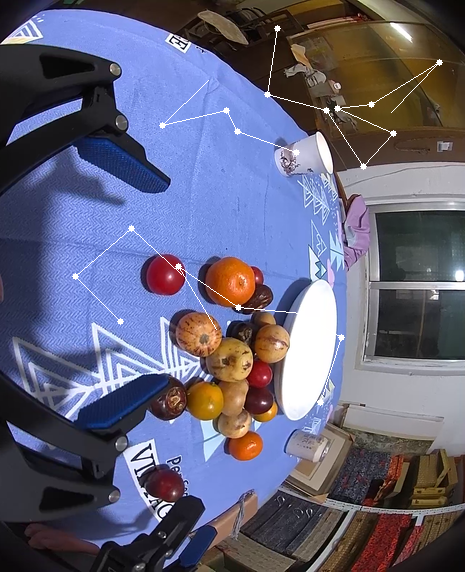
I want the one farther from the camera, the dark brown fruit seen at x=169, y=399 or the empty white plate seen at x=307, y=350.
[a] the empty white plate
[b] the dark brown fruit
a
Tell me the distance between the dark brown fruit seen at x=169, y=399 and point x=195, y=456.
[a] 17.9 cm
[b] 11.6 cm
b
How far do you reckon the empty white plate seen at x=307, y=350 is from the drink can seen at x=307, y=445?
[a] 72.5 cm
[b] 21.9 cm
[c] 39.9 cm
b
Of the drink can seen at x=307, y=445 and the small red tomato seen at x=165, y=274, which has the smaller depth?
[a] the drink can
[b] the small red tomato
b
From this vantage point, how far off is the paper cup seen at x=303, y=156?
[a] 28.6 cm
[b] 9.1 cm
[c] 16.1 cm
a
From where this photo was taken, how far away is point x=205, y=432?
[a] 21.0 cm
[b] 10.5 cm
a
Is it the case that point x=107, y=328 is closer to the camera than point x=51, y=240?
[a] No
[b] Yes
a
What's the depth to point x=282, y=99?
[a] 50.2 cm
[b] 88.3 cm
b
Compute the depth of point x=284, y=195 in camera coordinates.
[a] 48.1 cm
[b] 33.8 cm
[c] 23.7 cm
b
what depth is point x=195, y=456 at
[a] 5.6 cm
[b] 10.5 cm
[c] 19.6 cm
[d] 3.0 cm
c
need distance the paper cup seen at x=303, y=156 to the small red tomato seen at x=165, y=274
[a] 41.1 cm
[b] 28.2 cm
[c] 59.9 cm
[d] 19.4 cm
b
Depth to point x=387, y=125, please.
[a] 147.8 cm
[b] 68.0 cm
b
